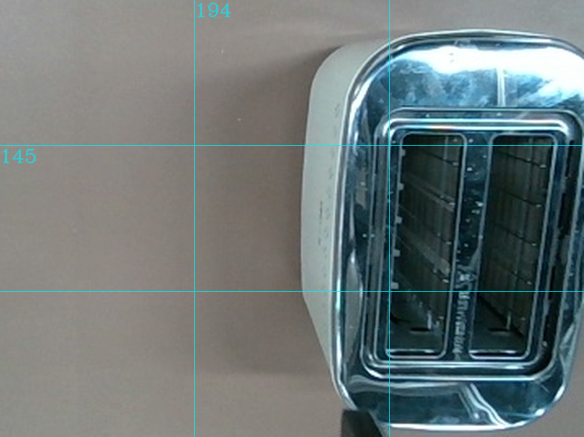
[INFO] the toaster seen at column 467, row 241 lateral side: right
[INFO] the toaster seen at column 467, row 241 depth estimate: 14.8 inches
